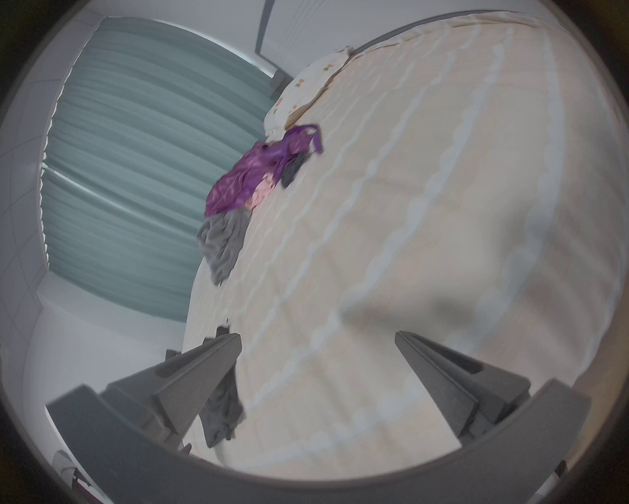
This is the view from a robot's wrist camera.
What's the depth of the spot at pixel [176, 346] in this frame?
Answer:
From the viewpoint of this photo, the spot at pixel [176, 346] is 183.4 centimeters away.
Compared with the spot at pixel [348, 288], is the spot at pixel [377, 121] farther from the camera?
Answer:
yes
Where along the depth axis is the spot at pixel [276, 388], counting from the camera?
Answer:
Along the camera's viewing axis, the spot at pixel [276, 388] is 15.7 centimeters out.
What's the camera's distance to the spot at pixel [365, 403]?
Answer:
The range from the camera to the spot at pixel [365, 403] is 9.0 centimeters.
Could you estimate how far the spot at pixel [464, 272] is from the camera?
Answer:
The camera depth at the spot at pixel [464, 272] is 8.0 centimeters.
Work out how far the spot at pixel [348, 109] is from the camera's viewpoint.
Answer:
The image puts the spot at pixel [348, 109] at a depth of 26.4 centimeters.
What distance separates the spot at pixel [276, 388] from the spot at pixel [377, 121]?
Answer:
The vector from the spot at pixel [276, 388] to the spot at pixel [377, 121] has a length of 35.4 centimeters.
